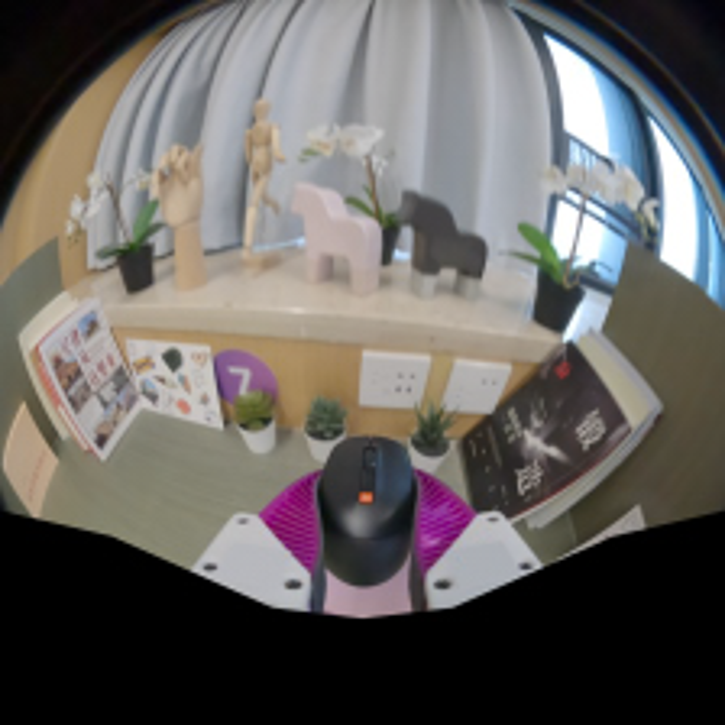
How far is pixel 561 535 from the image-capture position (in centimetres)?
28.3

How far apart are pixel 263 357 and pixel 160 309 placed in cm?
18.7

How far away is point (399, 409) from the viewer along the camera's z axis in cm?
41.1

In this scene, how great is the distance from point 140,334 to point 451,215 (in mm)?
520

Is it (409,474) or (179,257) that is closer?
(409,474)

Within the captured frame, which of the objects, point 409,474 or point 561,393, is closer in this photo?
point 409,474

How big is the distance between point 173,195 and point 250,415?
14.20 inches

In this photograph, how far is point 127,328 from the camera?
0.363 m

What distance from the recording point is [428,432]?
36.3cm

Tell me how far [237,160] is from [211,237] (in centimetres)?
20.9

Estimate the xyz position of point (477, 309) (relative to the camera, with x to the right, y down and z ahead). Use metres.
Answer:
(0.168, -0.077, 0.388)

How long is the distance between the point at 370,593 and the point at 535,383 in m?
0.349

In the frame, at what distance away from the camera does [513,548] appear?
0.225ft

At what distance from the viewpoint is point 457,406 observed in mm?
396

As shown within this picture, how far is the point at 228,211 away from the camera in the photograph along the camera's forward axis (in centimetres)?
55.2

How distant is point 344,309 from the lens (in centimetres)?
34.4

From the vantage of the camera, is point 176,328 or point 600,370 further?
point 176,328

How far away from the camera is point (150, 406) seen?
0.431 meters

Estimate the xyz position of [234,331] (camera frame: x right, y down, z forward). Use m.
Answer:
(-0.174, -0.040, 0.355)

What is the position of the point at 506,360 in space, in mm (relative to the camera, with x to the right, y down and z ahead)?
(198, -1, 357)

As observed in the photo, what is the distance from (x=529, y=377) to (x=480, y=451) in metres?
0.133

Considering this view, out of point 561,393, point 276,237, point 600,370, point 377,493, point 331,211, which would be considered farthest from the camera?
point 276,237

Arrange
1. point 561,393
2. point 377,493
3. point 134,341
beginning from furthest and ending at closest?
point 134,341 > point 561,393 > point 377,493
